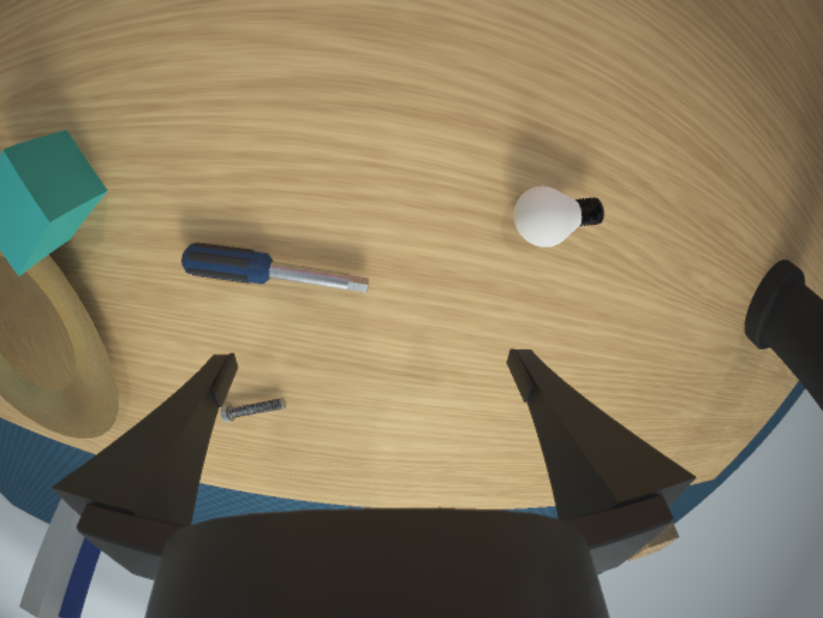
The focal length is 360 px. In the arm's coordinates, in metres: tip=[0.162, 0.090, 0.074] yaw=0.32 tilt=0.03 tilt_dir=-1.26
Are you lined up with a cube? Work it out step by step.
Cube: pixel (38, 198)
Where the gripper would land: (370, 231)
Error right in the image ≈ -0.149 m
Error up in the image ≈ 0.050 m
Image right, in the arm's axes = (cos(yaw), sin(yaw)) = (cos(0.32), sin(0.32)) = (0.949, 0.315)
Image up, in the arm's axes = (-sin(yaw), cos(yaw)) = (-0.315, 0.949)
Move = error right × image right + error up × image up = -0.149 × (0.949, 0.315) + 0.050 × (-0.315, 0.949) = (-0.157, 0.001) m
Target = tip + move = (0.162, 0.090) + (-0.157, 0.001) = (0.005, 0.091) m
Length of the move = √((-0.157)² + 0.001²) = 0.157 m
Lined up (within 0.02 m)? 0.157 ≥ 0.02, so no
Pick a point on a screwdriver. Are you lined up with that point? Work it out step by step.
Screwdriver: pixel (260, 267)
Where the gripper would land: (370, 231)
Error right in the image ≈ -0.053 m
Error up in the image ≈ -0.011 m
Image right, in the arm's axes = (cos(yaw), sin(yaw)) = (cos(0.32), sin(0.32)) = (0.949, 0.315)
Image up, in the arm's axes = (-sin(yaw), cos(yaw)) = (-0.315, 0.949)
Move = error right × image right + error up × image up = -0.053 × (0.949, 0.315) + (-0.011) × (-0.315, 0.949) = (-0.047, -0.027) m
Target = tip + move = (0.162, 0.090) + (-0.047, -0.027) = (0.115, 0.063) m
Length of the move = √((-0.047)² + (-0.027)²) = 0.054 m
Lined up (within 0.02 m)? 0.054 ≥ 0.02, so no
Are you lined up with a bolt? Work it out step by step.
Bolt: pixel (252, 407)
Where the gripper would land: (370, 231)
Error right in the image ≈ -0.083 m
Error up in the image ≈ -0.116 m
Image right, in the arm's axes = (cos(yaw), sin(yaw)) = (cos(0.32), sin(0.32)) = (0.949, 0.315)
Image up, in the arm's axes = (-sin(yaw), cos(yaw)) = (-0.315, 0.949)
Move = error right × image right + error up × image up = -0.083 × (0.949, 0.315) + (-0.116) × (-0.315, 0.949) = (-0.042, -0.136) m
Target = tip + move = (0.162, 0.090) + (-0.042, -0.136) = (0.120, -0.046) m
Length of the move = √((-0.042)² + (-0.136)²) = 0.142 m
Lined up (within 0.02 m)? 0.142 ≥ 0.02, so no
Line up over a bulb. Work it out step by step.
Bulb: pixel (553, 215)
Where the gripper would land: (370, 231)
Error right in the image ≈ 0.078 m
Error up in the image ≈ 0.019 m
Image right, in the arm's axes = (cos(yaw), sin(yaw)) = (cos(0.32), sin(0.32)) = (0.949, 0.315)
Image up, in the arm's axes = (-sin(yaw), cos(yaw)) = (-0.315, 0.949)
Move = error right × image right + error up × image up = 0.078 × (0.949, 0.315) + 0.019 × (-0.315, 0.949) = (0.068, 0.043) m
Target = tip + move = (0.162, 0.090) + (0.068, 0.043) = (0.230, 0.133) m
Length of the move = √(0.068² + 0.043²) = 0.080 m
Lined up already (within 0.02 m)? 0.080 ≥ 0.02, so no
